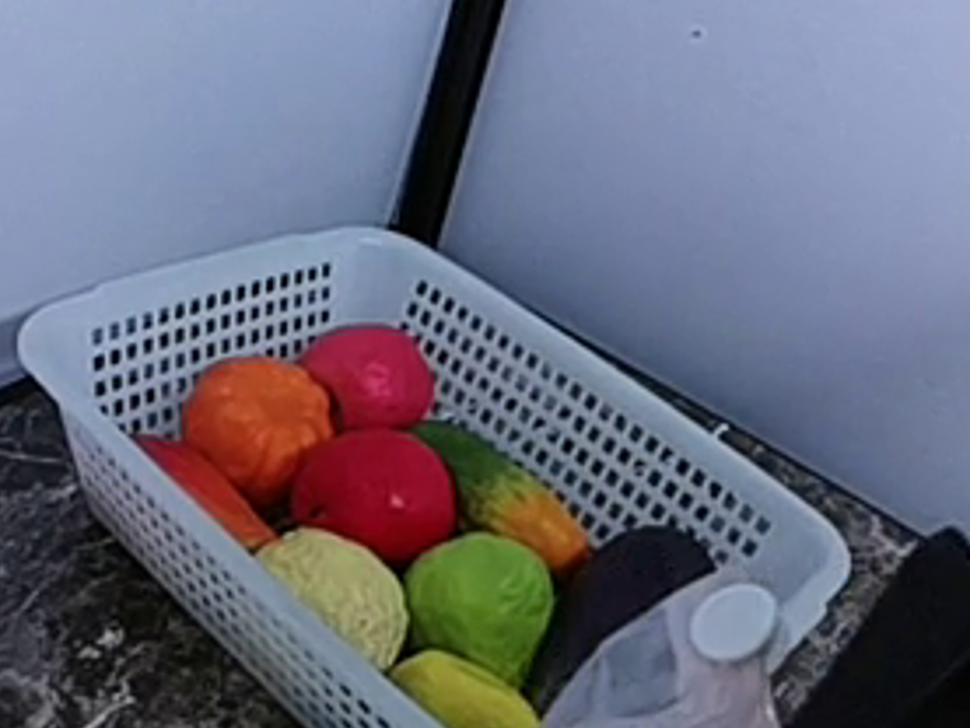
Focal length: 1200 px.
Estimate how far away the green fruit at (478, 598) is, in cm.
53.9
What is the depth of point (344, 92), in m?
0.85
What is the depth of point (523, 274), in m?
0.98
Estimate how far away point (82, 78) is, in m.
0.63
